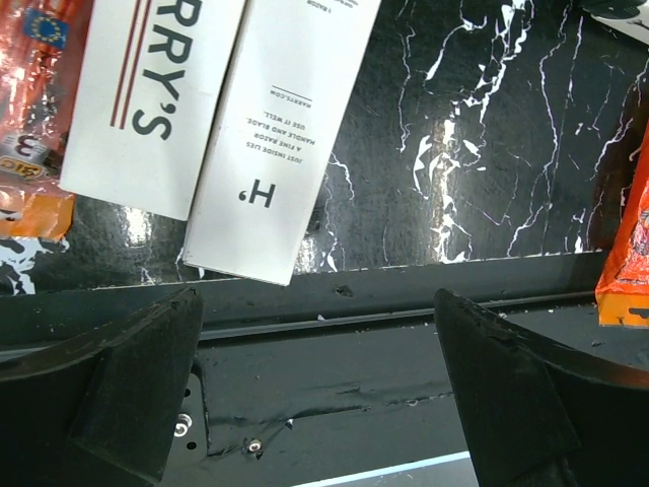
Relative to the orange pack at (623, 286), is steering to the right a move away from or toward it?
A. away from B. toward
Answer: B
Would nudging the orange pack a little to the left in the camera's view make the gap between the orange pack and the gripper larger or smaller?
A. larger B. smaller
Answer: B
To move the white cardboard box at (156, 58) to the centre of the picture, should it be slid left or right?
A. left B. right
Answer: B
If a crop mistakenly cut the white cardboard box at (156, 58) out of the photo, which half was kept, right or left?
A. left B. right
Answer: B
